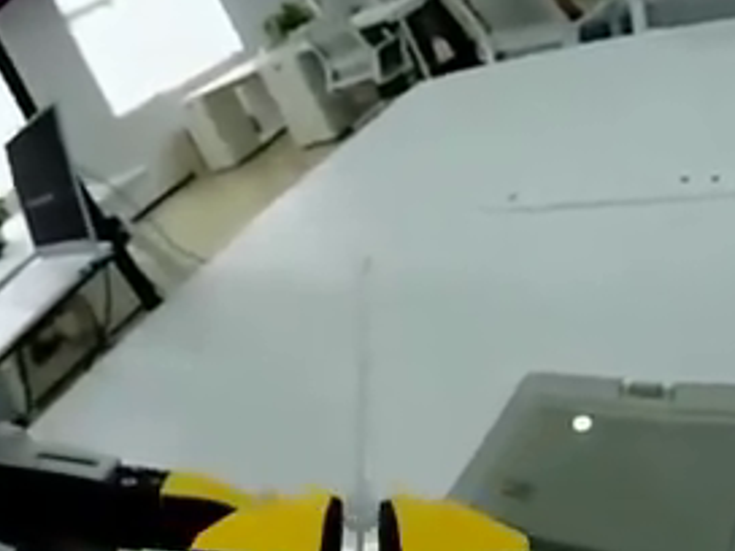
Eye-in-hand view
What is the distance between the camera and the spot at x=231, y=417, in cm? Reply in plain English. The spot at x=231, y=417 sits about 50.5 cm away.
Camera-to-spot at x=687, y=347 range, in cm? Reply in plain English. The spot at x=687, y=347 sits about 33.7 cm away.
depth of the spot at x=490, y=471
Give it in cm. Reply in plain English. Estimated at 30.2 cm.
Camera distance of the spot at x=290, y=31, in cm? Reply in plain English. Depth: 408.8 cm.
